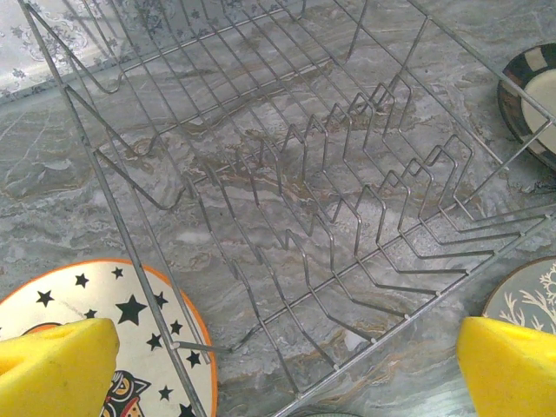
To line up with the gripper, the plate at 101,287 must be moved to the right in this image.
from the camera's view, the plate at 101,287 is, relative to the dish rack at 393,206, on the left.
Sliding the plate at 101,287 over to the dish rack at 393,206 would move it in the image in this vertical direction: up.
